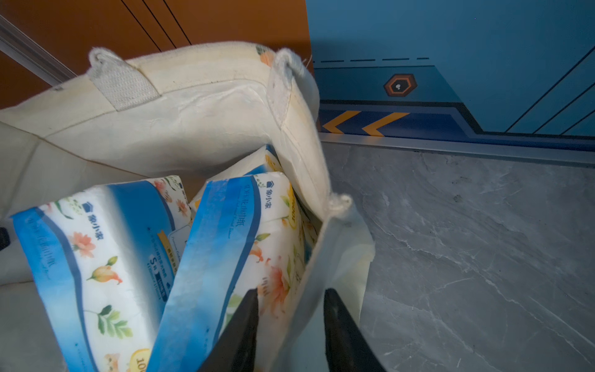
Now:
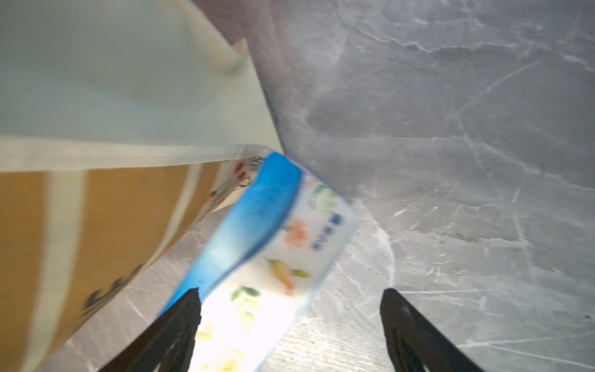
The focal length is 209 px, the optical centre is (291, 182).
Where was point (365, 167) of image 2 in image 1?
[369, 313]
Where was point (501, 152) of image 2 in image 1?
[451, 329]
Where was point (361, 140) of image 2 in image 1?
[368, 293]
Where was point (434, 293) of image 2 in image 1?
out of view
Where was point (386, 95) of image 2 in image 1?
[386, 268]
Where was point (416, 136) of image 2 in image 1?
[402, 302]
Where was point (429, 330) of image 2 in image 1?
on the gripper
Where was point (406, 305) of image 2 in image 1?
on the gripper
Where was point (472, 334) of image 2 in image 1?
out of view
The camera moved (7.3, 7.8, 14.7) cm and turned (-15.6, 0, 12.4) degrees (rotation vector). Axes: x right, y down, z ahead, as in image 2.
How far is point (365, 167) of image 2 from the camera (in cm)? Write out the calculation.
Match in image 1: (369, 313)
Lens distortion: small, but non-square pixels can throw off triangulation
Estimated depth ≈ 19.7 cm
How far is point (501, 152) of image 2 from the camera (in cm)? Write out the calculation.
Match in image 1: (451, 329)
Lens distortion: small, but non-square pixels can throw off triangulation
Estimated depth ≈ 17.0 cm
